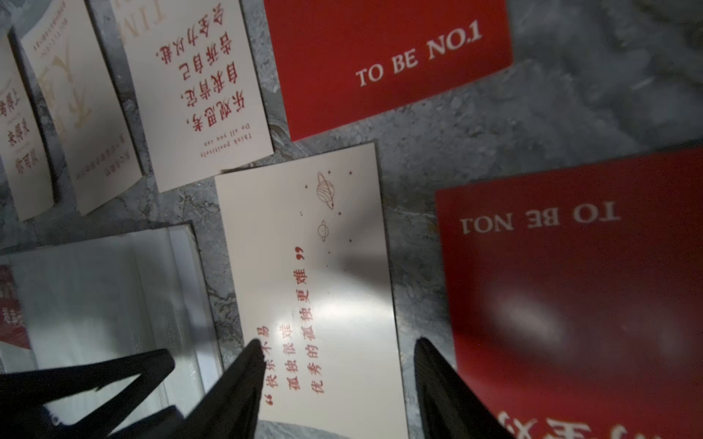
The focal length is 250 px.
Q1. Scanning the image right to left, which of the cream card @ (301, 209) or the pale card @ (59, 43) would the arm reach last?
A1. the pale card

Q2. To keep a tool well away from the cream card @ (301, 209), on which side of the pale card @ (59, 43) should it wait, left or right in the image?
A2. left

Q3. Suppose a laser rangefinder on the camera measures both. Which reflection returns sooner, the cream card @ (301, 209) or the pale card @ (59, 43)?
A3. the cream card

